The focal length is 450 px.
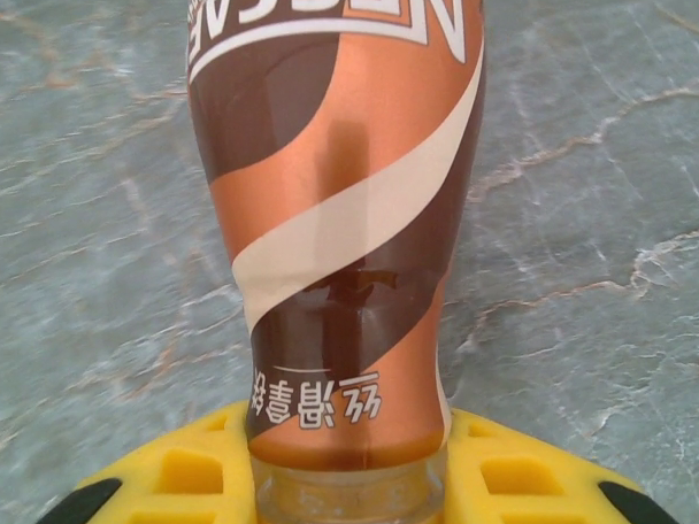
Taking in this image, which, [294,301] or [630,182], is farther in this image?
[630,182]

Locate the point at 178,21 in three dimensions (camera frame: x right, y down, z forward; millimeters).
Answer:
(-63, -90, 167)

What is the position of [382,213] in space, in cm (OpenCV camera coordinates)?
(0.5, -0.7, 6.5)

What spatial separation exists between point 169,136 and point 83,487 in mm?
126

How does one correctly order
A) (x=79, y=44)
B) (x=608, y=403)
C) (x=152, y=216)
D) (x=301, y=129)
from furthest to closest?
1. (x=79, y=44)
2. (x=152, y=216)
3. (x=608, y=403)
4. (x=301, y=129)

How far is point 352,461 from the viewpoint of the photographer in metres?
0.066

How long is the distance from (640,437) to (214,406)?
119mm

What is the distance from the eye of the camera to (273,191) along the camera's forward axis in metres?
0.065

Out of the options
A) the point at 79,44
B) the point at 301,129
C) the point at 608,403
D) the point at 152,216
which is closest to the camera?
the point at 301,129

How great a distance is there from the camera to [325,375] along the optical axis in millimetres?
66

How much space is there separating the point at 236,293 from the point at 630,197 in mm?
118

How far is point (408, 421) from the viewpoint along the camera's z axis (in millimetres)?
69

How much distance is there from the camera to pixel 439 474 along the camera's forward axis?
70 mm

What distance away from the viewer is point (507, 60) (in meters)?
0.134

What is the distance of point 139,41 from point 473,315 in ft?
0.514

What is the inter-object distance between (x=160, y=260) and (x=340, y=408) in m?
0.109

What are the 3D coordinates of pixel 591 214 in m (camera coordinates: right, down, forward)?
(0.067, -0.013, 0.122)

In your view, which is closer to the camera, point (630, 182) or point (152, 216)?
point (630, 182)

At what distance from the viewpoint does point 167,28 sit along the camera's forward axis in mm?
168

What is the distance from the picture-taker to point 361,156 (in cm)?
6.3

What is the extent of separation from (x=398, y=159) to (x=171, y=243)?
110 mm

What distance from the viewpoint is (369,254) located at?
0.215 ft

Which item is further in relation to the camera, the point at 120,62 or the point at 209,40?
the point at 120,62
